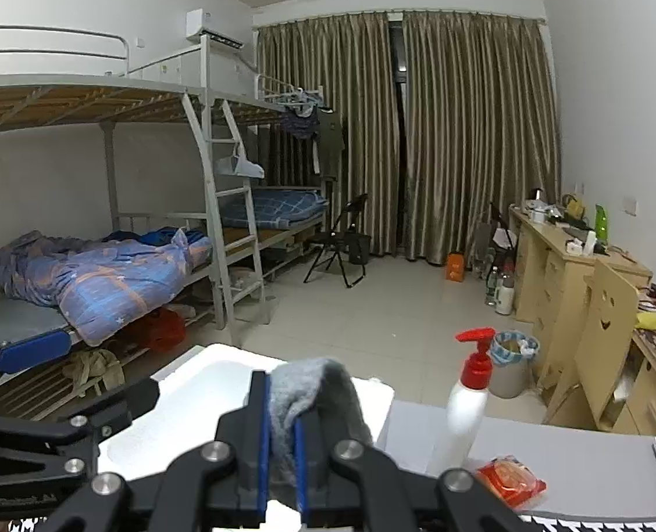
In camera coordinates, the spot at (55, 273) has a depth of 4 ft.
The actual distance between the red packet located at (509, 477) and the box located at (185, 416) is close to 1 ft.
The range from the camera to the spot at (314, 202) is 10 ft.
The spot at (118, 344) lies at roughly 5 ft from the camera.
Measured from the camera, the spot at (286, 21) is 10 ft away.
Looking through the camera, the spot at (494, 110) is about 8 ft away.
The distance between the camera and the spot at (362, 103) comes out to 10 ft.
